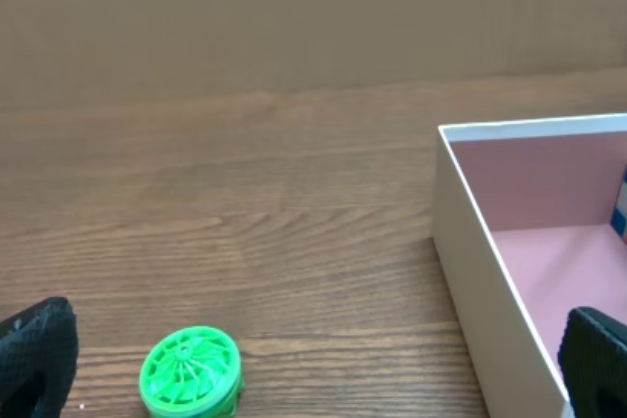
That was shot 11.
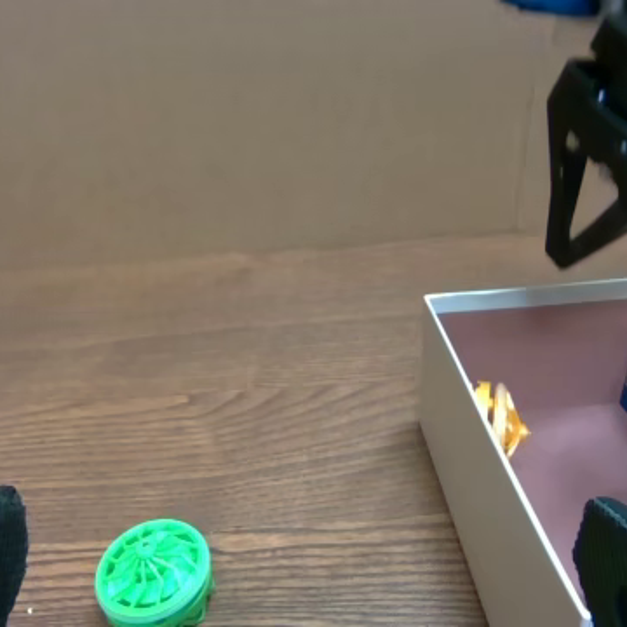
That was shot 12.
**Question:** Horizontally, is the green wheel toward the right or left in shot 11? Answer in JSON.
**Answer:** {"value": "left"}

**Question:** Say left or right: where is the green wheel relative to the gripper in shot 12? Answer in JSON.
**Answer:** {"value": "left"}

